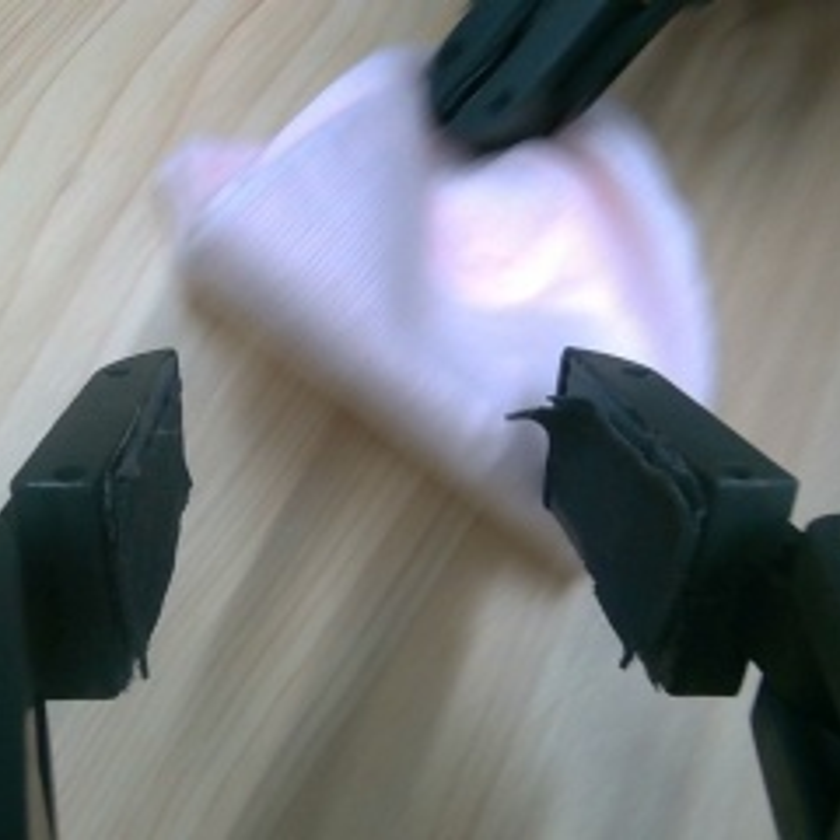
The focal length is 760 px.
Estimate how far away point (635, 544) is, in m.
0.083
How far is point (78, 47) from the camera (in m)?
0.175
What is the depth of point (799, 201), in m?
0.162
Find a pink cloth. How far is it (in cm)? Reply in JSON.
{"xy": [421, 264], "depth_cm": 12.9}
